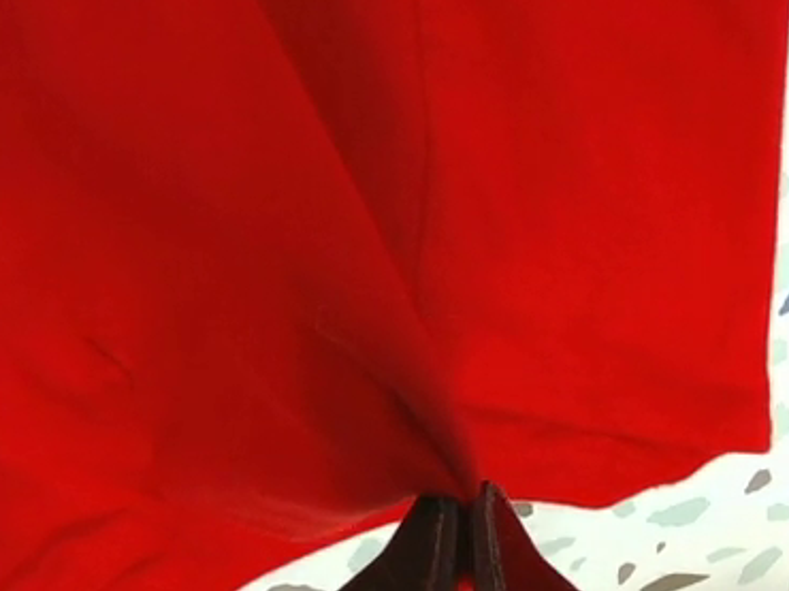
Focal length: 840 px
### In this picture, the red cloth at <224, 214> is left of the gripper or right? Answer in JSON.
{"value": "left"}

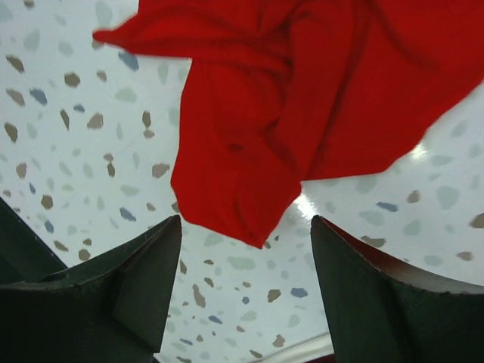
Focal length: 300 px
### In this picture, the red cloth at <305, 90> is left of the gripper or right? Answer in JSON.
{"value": "right"}

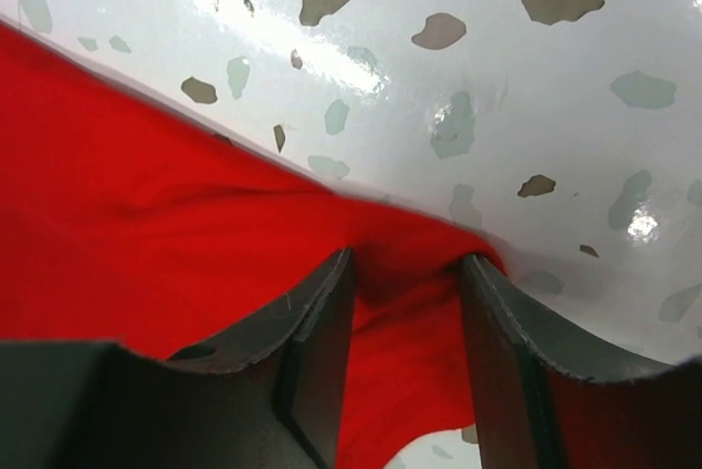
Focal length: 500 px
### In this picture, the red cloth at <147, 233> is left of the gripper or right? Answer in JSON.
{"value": "left"}

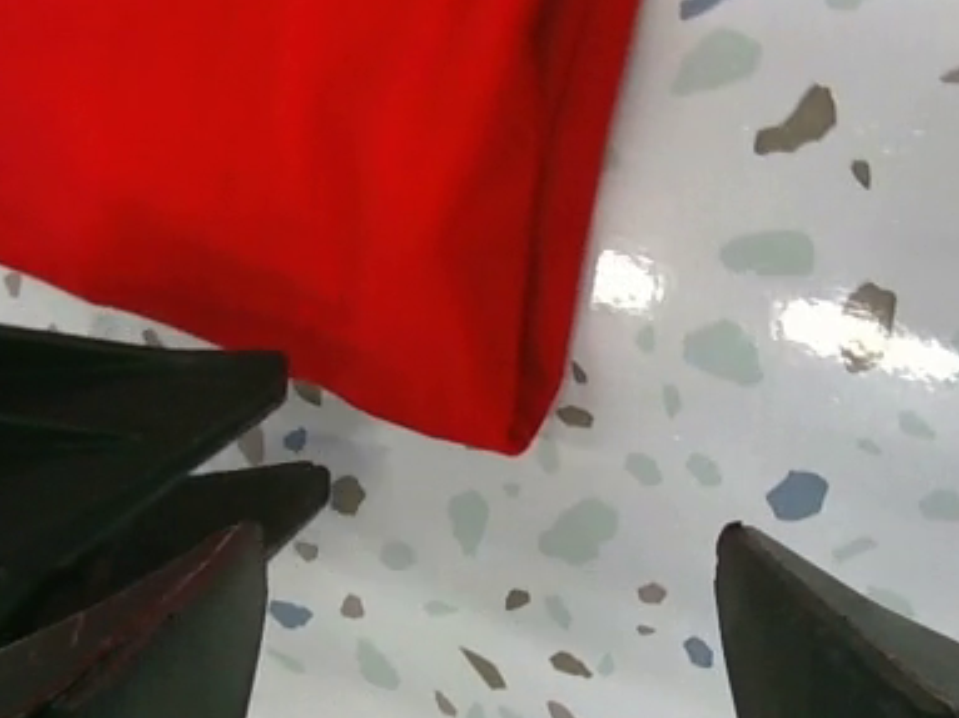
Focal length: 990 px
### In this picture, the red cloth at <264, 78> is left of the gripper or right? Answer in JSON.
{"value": "left"}

